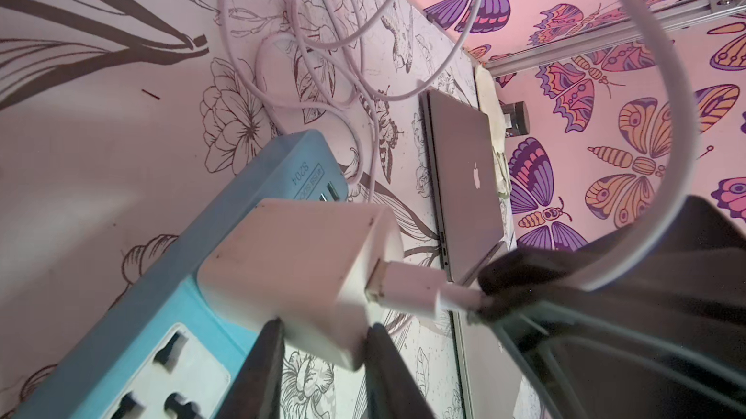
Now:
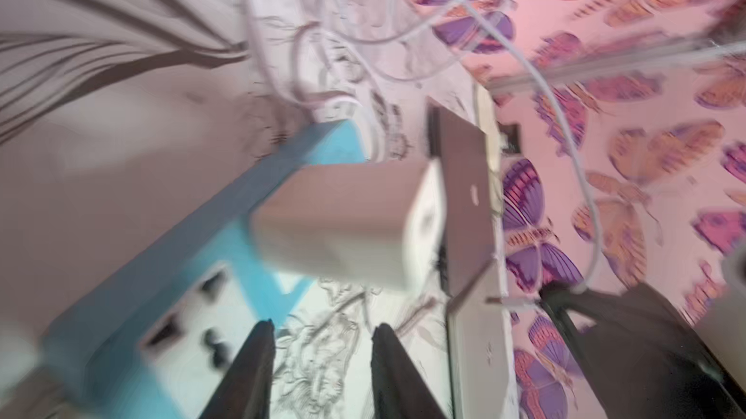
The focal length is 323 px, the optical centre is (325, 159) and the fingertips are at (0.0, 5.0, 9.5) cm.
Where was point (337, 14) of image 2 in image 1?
[309, 2]
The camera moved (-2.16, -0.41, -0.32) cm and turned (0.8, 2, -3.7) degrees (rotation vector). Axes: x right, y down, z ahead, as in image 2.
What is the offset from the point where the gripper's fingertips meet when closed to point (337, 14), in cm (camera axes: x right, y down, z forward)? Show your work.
Match in image 1: (309, 2)
Lens distortion: small
With the camera's turn undone = (309, 2) rotated by (-0.8, -2, 3.7) degrees = (308, 6)
Disparity in x = 308 − 337 = -29 px
Pixels from centre = 308 − 325 = -17 px
Depth = (focal length × move right − pixels from centre × move ahead) / disparity = (323 × (-2.16) − (-17) × (-0.32)) / (-29) = (-697.68 − 5.44) / (-29) = -703.12 / (-29) = 24.2 cm
Right of the camera ≈ 0.9 cm
Down from the camera ≈ -10.2 cm
Offset = (right, down, depth) − fingertips = (0.9, -10.2, 24.2) − (0.0, 5.0, 9.5) = (0.9, -15.2, 14.7) cm
Between the fingers? no
